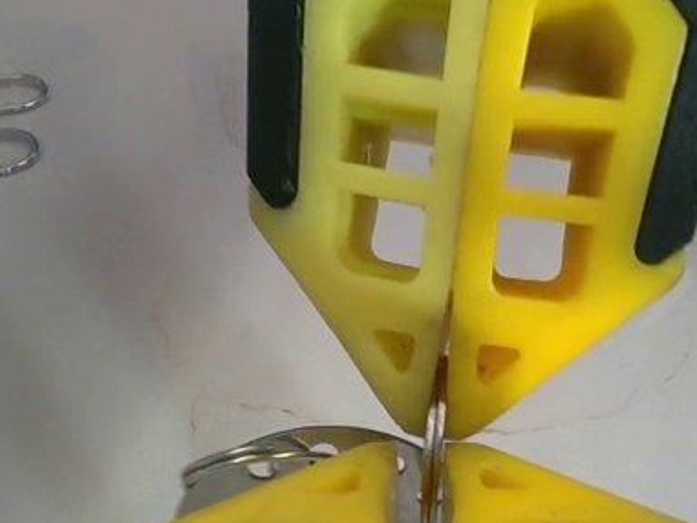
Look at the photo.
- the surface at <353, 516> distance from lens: 2.9 in
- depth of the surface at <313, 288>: 3.4 in
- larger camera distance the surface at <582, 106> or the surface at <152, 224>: The surface at <152, 224>
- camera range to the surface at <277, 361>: 11.7 in
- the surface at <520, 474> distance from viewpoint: 3.2 in
